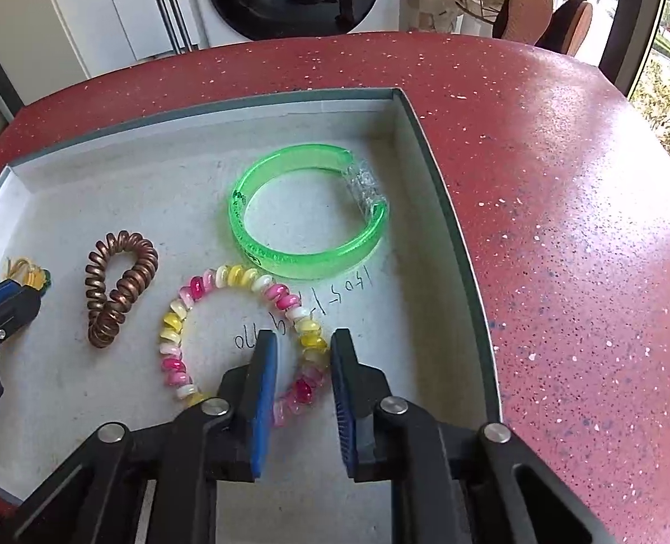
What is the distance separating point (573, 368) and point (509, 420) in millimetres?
43

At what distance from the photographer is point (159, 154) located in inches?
7.35

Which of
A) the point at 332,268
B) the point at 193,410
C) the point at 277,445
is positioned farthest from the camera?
the point at 332,268

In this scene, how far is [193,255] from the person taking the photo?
0.157 metres

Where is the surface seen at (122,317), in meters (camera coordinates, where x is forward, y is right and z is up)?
(0.121, -0.086, -0.020)

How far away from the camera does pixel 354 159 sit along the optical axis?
0.167 m

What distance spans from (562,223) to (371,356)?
0.137 m

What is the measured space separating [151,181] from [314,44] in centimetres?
20.8

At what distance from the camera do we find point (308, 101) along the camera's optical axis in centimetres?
17.3

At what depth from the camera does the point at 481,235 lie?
0.165m

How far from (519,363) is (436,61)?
0.253 metres

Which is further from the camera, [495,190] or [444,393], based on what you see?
[495,190]

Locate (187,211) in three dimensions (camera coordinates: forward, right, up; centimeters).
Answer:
(17.1, -7.9, 3.2)

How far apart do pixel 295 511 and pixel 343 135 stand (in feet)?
0.619

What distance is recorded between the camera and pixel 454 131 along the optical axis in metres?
0.204

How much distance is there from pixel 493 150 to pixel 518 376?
5.51 inches

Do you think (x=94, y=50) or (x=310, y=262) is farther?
(x=94, y=50)

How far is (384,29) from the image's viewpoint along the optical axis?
90.1cm

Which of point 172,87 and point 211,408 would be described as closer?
point 211,408

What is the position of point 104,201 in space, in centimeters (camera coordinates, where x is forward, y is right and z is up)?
(17.8, -14.4, 4.4)

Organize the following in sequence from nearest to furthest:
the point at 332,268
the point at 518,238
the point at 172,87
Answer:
the point at 332,268
the point at 518,238
the point at 172,87

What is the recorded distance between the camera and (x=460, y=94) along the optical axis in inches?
8.94

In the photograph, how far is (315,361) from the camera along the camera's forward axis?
0.420ft
